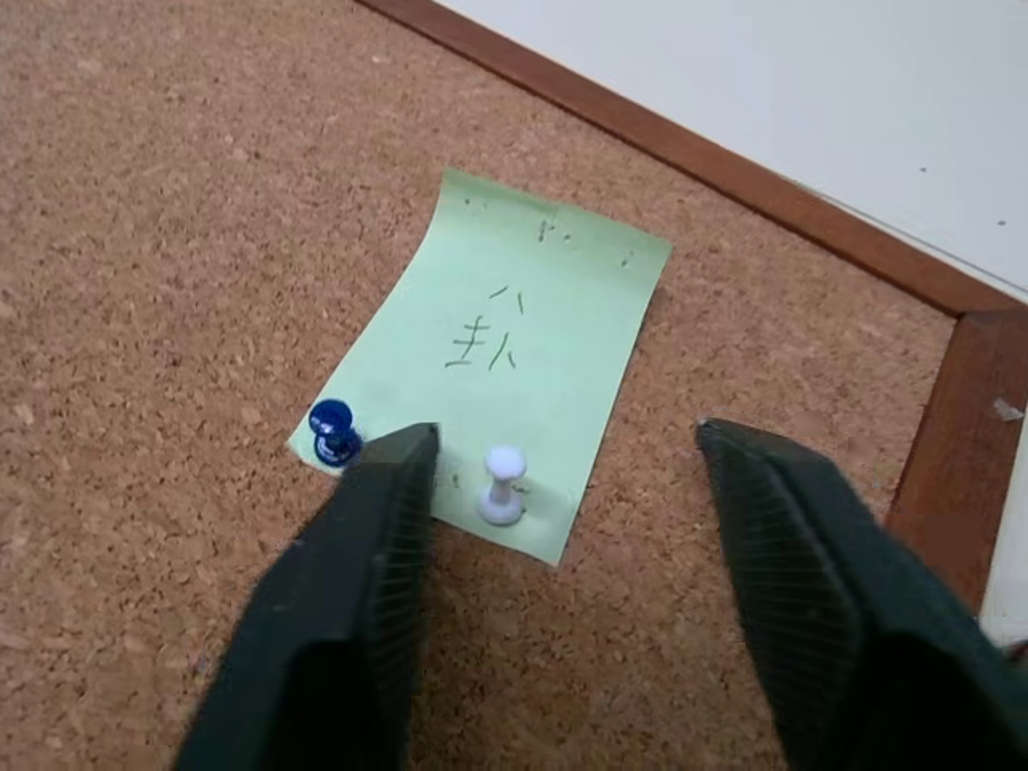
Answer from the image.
Width-wise, the green note @ (501, 338) comes in at 5.1 centimetres.
The vector from the white pushpin @ (505, 461) to the green note @ (501, 338) has a length of 3.7 centimetres.
The white pushpin @ (505, 461) has a depth from the camera of 9.9 centimetres.
